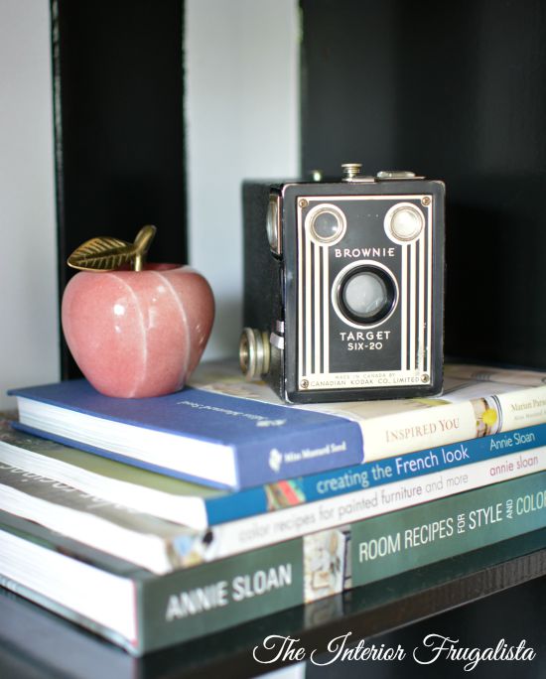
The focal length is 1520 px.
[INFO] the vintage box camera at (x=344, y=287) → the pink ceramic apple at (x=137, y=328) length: 11 centimeters.
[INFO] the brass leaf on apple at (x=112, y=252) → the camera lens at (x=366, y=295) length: 14 centimeters.
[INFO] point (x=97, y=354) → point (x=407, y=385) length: 17 centimeters.
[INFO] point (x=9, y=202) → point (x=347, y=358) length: 23 centimeters.
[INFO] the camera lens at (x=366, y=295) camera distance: 80 centimeters.
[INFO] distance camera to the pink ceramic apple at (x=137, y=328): 80 centimeters.
